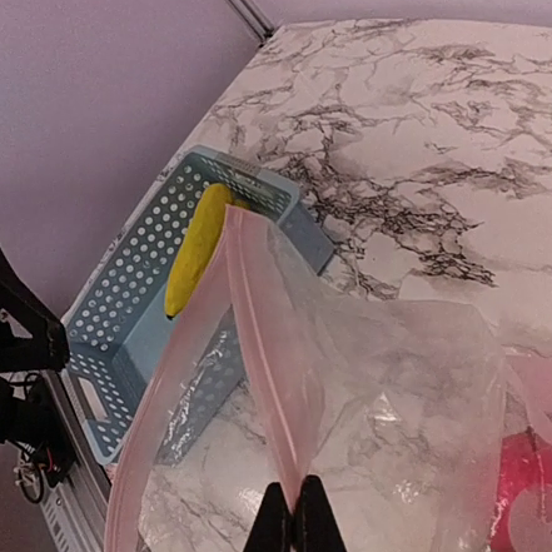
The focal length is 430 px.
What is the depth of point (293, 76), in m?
0.59
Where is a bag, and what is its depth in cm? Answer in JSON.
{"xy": [461, 456], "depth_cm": 25.7}
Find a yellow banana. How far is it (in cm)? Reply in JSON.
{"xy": [197, 249], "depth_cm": 41.5}
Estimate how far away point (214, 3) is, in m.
0.69
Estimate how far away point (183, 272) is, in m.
0.41
